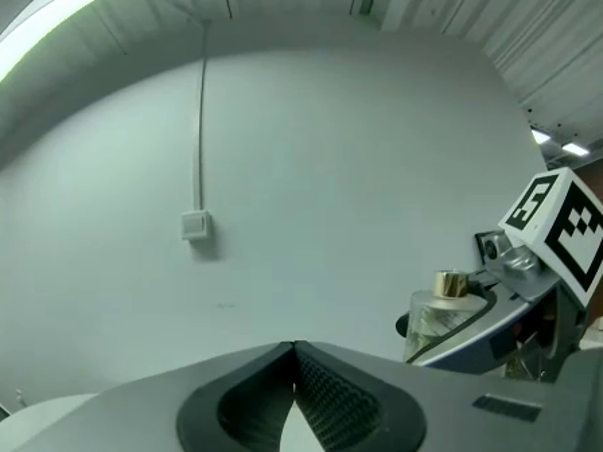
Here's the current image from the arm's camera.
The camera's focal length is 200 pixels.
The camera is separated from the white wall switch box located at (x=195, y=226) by 59.6 centimeters.
